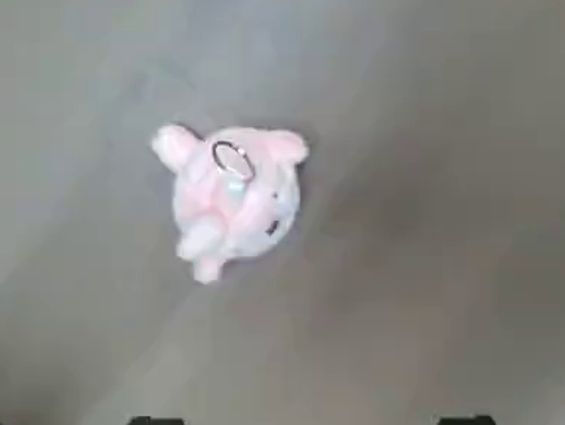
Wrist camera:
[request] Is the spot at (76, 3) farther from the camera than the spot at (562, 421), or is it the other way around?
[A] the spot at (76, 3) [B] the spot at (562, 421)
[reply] B
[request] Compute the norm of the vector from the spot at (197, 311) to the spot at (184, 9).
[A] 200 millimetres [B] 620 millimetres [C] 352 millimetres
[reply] A
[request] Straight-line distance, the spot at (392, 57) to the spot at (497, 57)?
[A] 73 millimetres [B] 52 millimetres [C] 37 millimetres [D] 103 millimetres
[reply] A
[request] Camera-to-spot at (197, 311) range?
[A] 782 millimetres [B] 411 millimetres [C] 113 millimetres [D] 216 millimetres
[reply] B
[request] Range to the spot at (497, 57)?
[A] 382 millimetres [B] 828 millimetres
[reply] A
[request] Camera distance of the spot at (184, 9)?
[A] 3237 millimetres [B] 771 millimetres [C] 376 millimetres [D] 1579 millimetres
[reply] C
